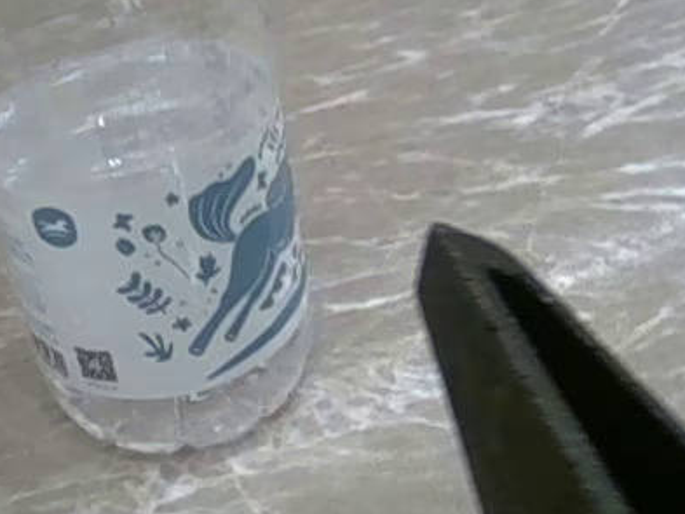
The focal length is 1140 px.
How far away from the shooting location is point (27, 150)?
0.696 feet

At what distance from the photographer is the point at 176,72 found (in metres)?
0.214

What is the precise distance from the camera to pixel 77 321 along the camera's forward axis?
23.6 centimetres

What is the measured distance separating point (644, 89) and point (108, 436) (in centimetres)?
22.2

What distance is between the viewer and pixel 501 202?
0.356 meters

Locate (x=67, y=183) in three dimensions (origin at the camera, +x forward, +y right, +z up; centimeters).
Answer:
(21.6, -5.3, 1.4)

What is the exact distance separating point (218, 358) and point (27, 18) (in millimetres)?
87

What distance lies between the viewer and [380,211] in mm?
358

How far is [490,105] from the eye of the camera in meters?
0.409

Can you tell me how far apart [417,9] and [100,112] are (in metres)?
0.288

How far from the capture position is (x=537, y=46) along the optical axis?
1.450ft

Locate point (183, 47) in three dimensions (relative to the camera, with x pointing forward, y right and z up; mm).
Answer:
(213, -30, 39)

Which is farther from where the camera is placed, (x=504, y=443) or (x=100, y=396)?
(x=100, y=396)

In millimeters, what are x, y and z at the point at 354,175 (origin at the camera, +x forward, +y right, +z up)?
(379, 2, 26)

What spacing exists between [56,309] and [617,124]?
213 mm

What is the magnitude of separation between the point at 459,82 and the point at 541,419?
333 mm

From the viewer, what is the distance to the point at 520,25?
45.7 centimetres

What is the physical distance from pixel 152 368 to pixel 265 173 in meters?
0.049

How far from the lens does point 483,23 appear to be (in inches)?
18.14
